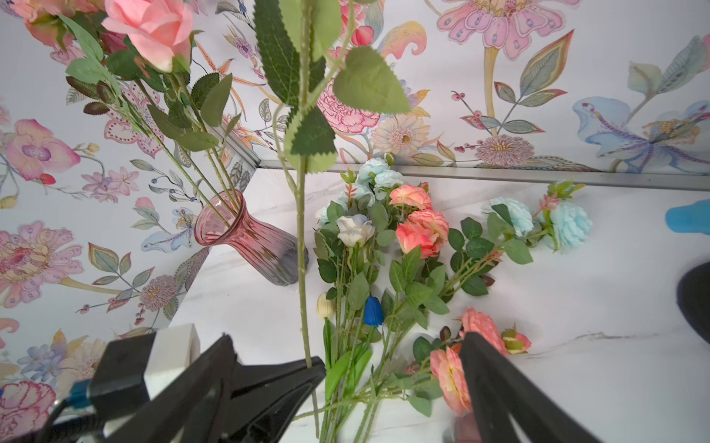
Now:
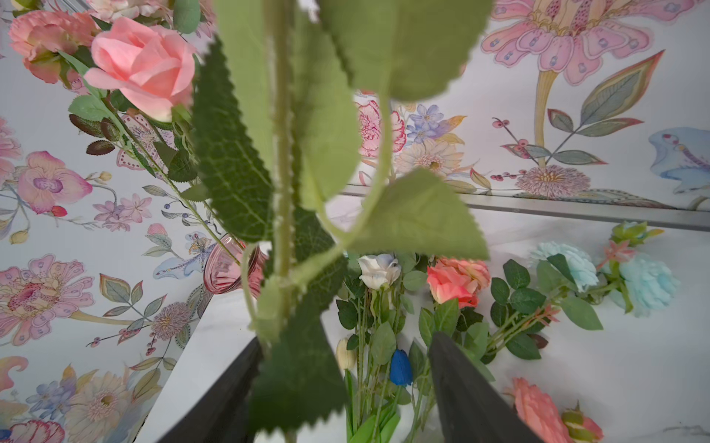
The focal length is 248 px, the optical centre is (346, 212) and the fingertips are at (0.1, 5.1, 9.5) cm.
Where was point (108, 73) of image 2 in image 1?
[121, 22]
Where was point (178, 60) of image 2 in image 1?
[178, 15]
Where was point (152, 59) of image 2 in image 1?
[158, 12]
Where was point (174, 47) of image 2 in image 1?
[174, 6]
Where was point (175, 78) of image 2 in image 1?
[177, 30]
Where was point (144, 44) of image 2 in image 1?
[151, 1]
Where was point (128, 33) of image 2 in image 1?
out of view
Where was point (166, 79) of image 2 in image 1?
[169, 30]
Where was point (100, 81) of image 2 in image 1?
[116, 26]
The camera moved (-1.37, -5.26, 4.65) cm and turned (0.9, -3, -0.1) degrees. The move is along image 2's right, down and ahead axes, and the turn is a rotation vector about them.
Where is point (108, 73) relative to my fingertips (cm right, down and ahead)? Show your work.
Same point in image 1: (121, 22)
Lens distortion: small
Without the rotation = (121, 22) rotated by (-0.9, 3, 0.1) degrees = (146, 36)
Parallax in x = 146 - 108 = 38 px
Pixels from centre = 146 - 346 = -200 px
Depth = (focal length * move right - pixels from centre * move ahead) / parallax = (248 * (-1.37) - (-200) * 4.65) / 38 = (-339.76 - (-930)) / 38 = 590.24 / 38 = 15.5 cm
Right of the camera ≈ -14.9 cm
Down from the camera ≈ -8.1 cm
From the fingertips = (right, down, depth) - fingertips = (-14.9, -8.1, 15.5) - (0.1, 5.1, 9.5) = (-15.0, -13.2, 6.0) cm
Between the fingers? no
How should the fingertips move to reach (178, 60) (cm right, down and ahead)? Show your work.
Same point in image 1: (178, 15)
Lens distortion: small, but non-square pixels can throw off triangulation
Depth by eye ≈ 16.3 cm
Right of the camera ≈ -11.1 cm
Down from the camera ≈ -9.3 cm
From the fingertips = (right, down, depth) - fingertips = (-11.1, -9.3, 16.3) - (0.1, 5.1, 9.5) = (-11.2, -14.4, 6.8) cm
Between the fingers? no
